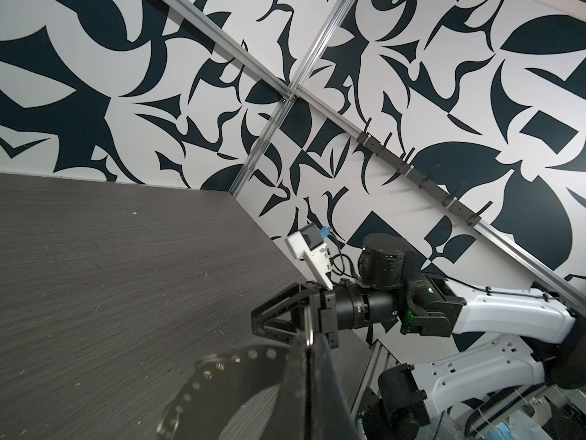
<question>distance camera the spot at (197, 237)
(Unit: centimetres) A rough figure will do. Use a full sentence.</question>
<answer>From where the picture was taken, the spot at (197, 237) is about 65 cm away.</answer>
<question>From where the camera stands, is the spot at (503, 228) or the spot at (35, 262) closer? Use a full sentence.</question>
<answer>For the spot at (503, 228) versus the spot at (35, 262), closer to the camera is the spot at (35, 262).</answer>
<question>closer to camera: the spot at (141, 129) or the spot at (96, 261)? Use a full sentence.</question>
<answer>Of the spot at (141, 129) and the spot at (96, 261), the one in front from the camera's view is the spot at (96, 261).</answer>
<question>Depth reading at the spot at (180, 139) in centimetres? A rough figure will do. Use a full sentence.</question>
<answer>Along the camera's viewing axis, the spot at (180, 139) is 72 cm out.</answer>
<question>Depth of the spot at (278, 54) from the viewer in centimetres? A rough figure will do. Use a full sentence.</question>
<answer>The distance from the camera to the spot at (278, 54) is 76 cm.</answer>
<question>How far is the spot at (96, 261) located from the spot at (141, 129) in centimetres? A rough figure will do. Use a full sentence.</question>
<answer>A straight line from the spot at (96, 261) to the spot at (141, 129) would be 33 cm long.</answer>
